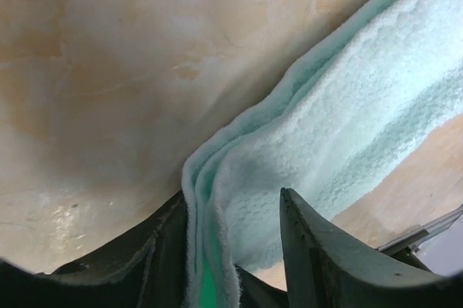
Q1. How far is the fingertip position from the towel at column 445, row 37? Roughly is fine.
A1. ~13 cm

